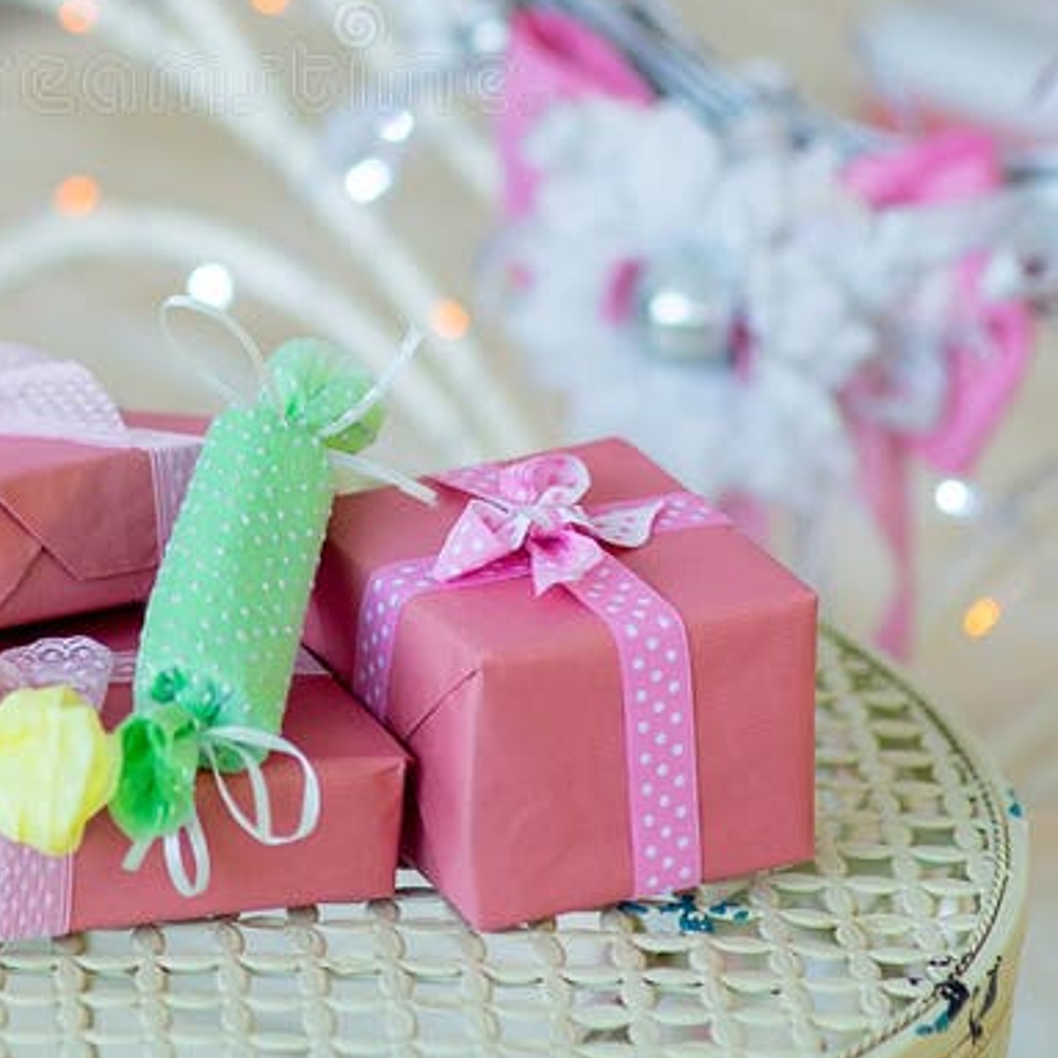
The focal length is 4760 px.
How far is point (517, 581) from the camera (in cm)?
115.3
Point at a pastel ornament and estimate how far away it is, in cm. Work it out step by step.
Location: (238, 595)
Edges: (133, 860), (321, 341)
Size in pixels = √((321 - 133)² + (860 - 341)²) = 552 px
Real size ≈ 13.1 cm
Depth = focal length × real size / size in pixels = 4760 × 13.1 / 552 = 113.0 cm
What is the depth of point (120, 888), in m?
1.103
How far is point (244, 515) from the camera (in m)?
1.141
